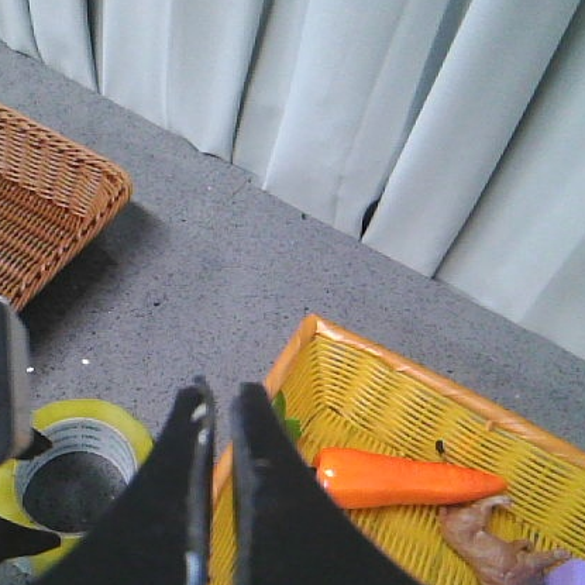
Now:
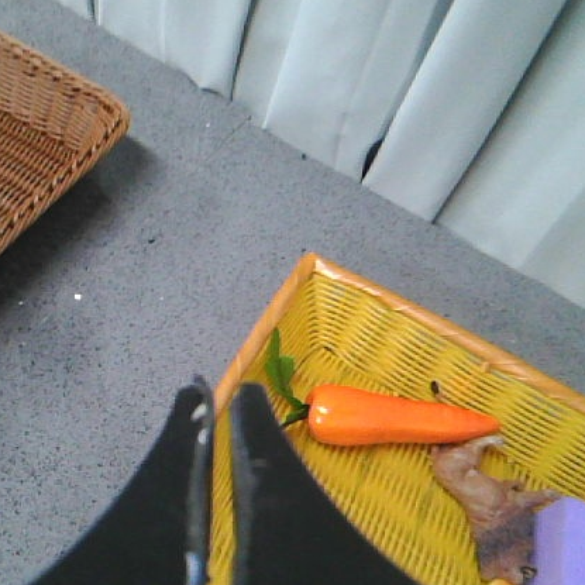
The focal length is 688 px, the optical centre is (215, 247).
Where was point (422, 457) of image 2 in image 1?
[430, 519]
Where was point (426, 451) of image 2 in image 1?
[434, 513]
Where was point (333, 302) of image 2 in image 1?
[336, 362]
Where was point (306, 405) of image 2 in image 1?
[313, 467]
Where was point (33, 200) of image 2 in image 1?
[40, 269]
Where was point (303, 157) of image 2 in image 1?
[303, 216]
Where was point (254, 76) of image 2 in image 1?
[253, 141]
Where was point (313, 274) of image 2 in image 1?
[315, 335]
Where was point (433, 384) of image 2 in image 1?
[438, 443]
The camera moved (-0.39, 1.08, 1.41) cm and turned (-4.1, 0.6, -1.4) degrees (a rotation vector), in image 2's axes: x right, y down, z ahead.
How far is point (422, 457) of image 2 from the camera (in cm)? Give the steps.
In image 1: (430, 519)
Lens distortion: small
Without the rotation = (430, 519) rotated by (4.1, -0.6, 1.4) degrees = (411, 468)
Shift in x = 411 - 422 = -11 px
Pixels from centre = 411 - 215 = 196 px
Depth = (focal length · move right - pixels from centre · move ahead) / shift = (688 · (-0.39) - 196 · 1.41) / (-11) = (-268.32 - 276.36) / (-11) = -544.68 / (-11) = 49.5 cm
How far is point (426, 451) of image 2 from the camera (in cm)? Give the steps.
In image 1: (434, 513)
Lens distortion: small
Without the rotation = (434, 513) rotated by (4.1, -0.6, 1.4) degrees = (415, 462)
Shift in x = 415 - 426 = -11 px
Pixels from centre = 415 - 215 = 200 px
Depth = (focal length · move right - pixels from centre · move ahead) / shift = (688 · (-0.39) - 200 · 1.41) / (-11) = (-268.32 - 282) / (-11) = -550.32 / (-11) = 50.0 cm
